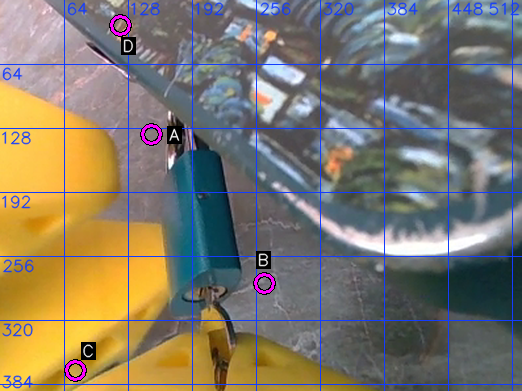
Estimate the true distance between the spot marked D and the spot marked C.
Around 8.4 cm.
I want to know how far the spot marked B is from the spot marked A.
Around 9.6 cm.
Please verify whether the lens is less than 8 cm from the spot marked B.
No.
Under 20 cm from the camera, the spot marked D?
Yes.
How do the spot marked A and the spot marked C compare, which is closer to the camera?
The spot marked C.
